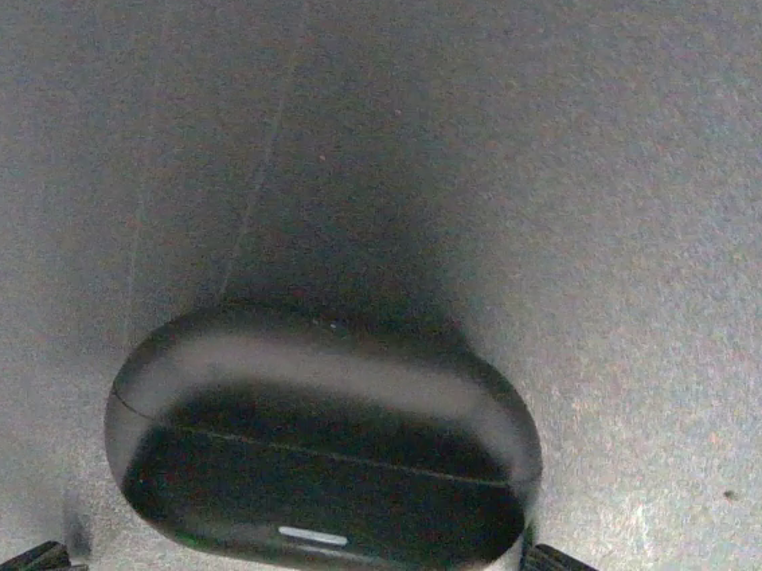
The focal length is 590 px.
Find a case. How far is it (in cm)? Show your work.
Location: (323, 442)
Edges: (107, 406), (537, 484)
Apparent size = sqrt((537 - 107)^2 + (484 - 406)^2) = 437 px
Actual size: about 6.6 cm
Depth = focal length * actual size / apparent size = 590 * 6.6 / 437 = 8.9 cm
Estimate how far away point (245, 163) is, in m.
0.09
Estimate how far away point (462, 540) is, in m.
0.09
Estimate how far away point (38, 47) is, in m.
0.09
